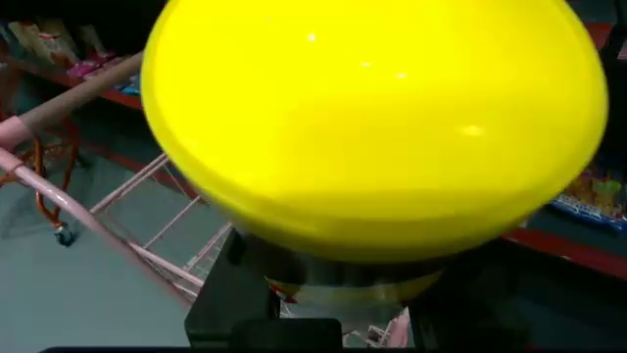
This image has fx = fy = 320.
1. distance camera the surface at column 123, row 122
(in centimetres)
171.9 centimetres
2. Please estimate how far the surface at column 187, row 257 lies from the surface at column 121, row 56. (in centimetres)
92.2 centimetres
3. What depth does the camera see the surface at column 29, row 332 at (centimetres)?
114.9 centimetres
